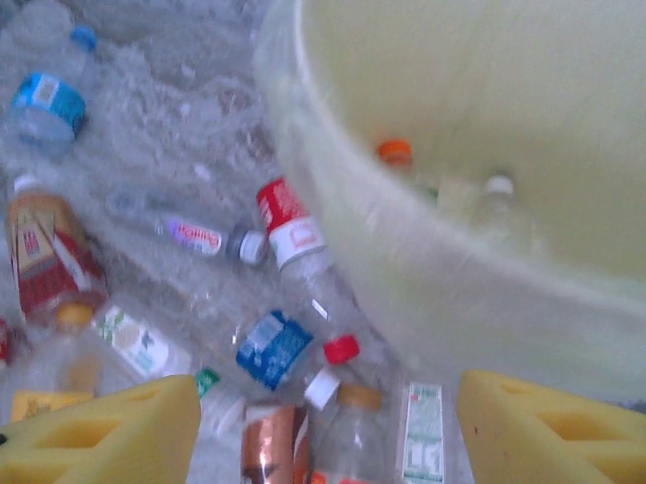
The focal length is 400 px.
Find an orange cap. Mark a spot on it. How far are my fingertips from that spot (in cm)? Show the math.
Where the fingertips would meet: pixel (328, 391), depth ~ 9.3 cm
Orange cap: pixel (396, 151), depth ~ 37.3 cm
Ahead = object depth - fingertip depth = 37.3 - 9.3 = 28.0 cm
Right of the fingertips ~ 6.7 cm
Down from the fingertips ~ -12.1 cm
Straight-line distance = sqrt(ahead**2 + right**2 + down**2) = sqrt(28.0**2 + 6.7**2 + (-12.1)**2) = 31.2 cm
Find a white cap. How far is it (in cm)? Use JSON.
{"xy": [498, 185], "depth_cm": 42.4}
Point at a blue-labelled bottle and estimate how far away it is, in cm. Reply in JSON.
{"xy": [273, 353], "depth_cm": 33.7}
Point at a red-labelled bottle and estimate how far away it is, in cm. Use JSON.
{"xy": [283, 217], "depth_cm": 39.0}
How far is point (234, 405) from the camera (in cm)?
34.0
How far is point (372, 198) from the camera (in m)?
0.13
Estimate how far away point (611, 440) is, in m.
0.06
